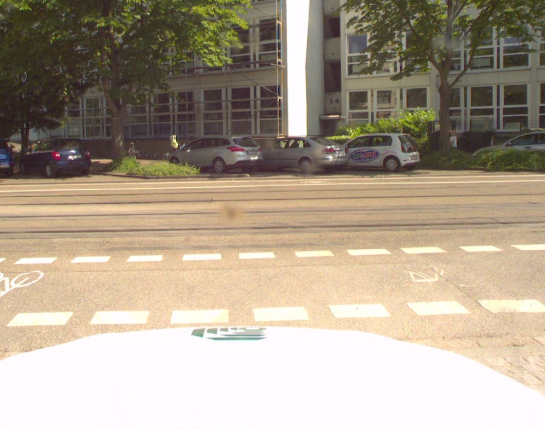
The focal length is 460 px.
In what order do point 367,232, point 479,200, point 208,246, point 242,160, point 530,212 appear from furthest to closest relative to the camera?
point 242,160, point 479,200, point 530,212, point 367,232, point 208,246

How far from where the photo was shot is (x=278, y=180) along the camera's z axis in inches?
590

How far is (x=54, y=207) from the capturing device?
31.0 ft

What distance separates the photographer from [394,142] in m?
17.6

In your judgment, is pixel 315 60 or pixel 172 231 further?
pixel 315 60

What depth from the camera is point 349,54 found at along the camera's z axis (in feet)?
99.5

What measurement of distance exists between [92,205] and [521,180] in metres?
12.0

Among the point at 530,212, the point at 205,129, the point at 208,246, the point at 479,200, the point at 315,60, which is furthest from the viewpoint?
the point at 315,60

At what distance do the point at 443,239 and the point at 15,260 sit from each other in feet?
18.9

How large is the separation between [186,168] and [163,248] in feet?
34.3

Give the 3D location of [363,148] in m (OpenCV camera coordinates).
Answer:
(3.43, -2.61, 18.27)

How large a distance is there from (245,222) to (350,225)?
1.70 meters

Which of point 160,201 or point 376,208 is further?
point 160,201

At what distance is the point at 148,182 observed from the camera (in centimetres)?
1512

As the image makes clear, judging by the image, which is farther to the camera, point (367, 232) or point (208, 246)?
point (367, 232)

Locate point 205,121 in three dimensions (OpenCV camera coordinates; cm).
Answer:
(-414, -556, 2697)

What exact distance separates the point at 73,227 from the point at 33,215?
5.54 ft

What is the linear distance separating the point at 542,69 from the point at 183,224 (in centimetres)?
2829

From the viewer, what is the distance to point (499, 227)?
7.50m

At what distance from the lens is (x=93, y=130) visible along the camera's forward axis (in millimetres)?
31120

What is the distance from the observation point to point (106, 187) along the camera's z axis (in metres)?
13.4

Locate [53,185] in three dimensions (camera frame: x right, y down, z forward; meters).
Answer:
(-7.27, -0.94, 14.50)

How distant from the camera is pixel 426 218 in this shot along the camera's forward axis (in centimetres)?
825
